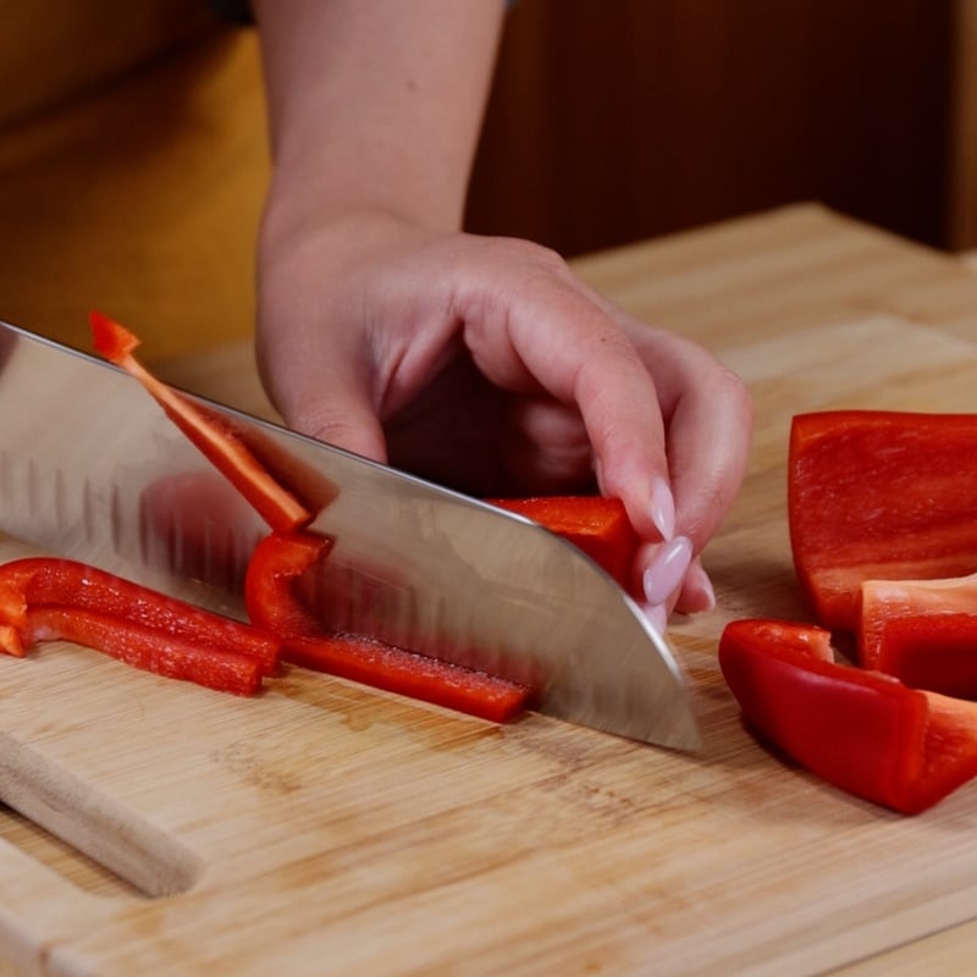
> The bell pepper piece located at x=354, y=647 to the point at x=479, y=711, how far? Give it in centimetres. Roughly is fine. Tell me briefly.
Just about 3 cm.
> The bell pepper piece located at x=354, y=647 is how far from the camera? Give it in centimetres. Roughly is fine. Tell me briefly.
Roughly 60 cm.
> Is the point at x=635, y=762 nearer the camera than the point at x=40, y=3, or is it the reverse? Tell me briefly.
Should be the point at x=635, y=762.
> What's the as-the-crow-flies distance from the point at x=635, y=762 to the point at x=40, y=3? Give it in centimetres. Roughly is fine. Tell me briefly.
Around 34 cm, point to point.
> How far does the camera sit from the point at x=366, y=631? Give it in centimetres. Roughly is fine. Tell me briefly.
Roughly 60 cm from the viewpoint.
> Say the depth of the point at x=479, y=711. Give it in centimetres. Roughly is fine. Answer in a sentence.
It's about 58 cm away.
